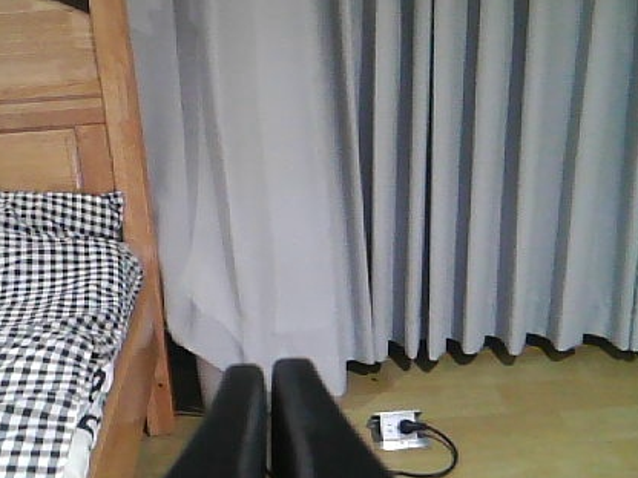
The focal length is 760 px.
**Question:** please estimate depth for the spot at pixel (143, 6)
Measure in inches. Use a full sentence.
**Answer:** In this image, the depth of the spot at pixel (143, 6) is roughly 61.2 in.

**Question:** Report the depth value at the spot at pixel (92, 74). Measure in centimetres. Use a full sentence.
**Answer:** The spot at pixel (92, 74) appears at a camera distance of 145.4 cm.

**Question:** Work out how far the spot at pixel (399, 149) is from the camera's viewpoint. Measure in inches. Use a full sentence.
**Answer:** In camera coordinates, the spot at pixel (399, 149) has a depth of 71.5 in.

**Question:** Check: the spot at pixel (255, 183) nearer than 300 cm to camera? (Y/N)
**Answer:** Y

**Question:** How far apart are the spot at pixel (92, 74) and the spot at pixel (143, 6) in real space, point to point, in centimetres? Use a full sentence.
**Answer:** The distance separating the spot at pixel (92, 74) and the spot at pixel (143, 6) is roughly 20.4 cm.

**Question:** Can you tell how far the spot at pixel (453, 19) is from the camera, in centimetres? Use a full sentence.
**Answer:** The range from the camera to the spot at pixel (453, 19) is 169.2 cm.

